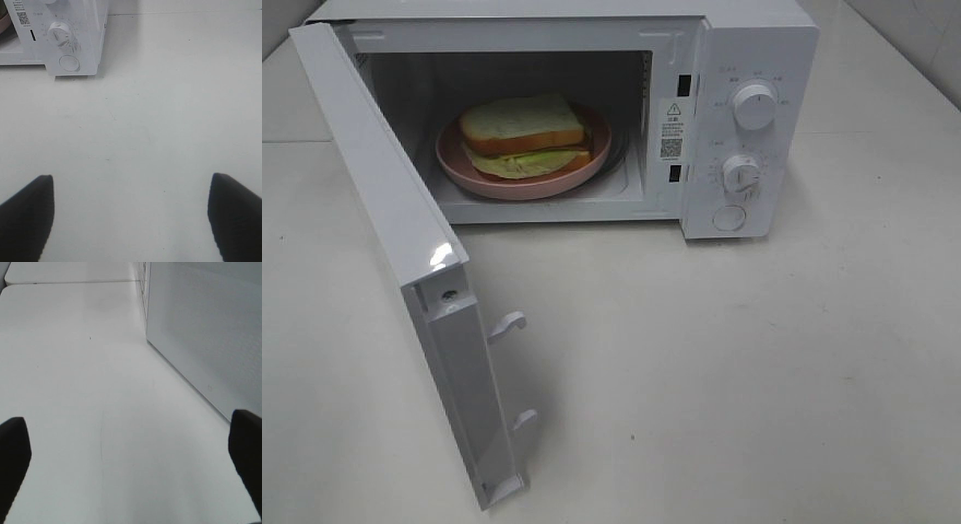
**Aligning with the microwave at (90, 23). Lateral correction? Vertical correction?**
6.0 cm left, then 6.2 cm up

**How deep is the microwave at (90, 23) relative to the fingertips, in the gripper's pointing direction?**
~38.3 cm

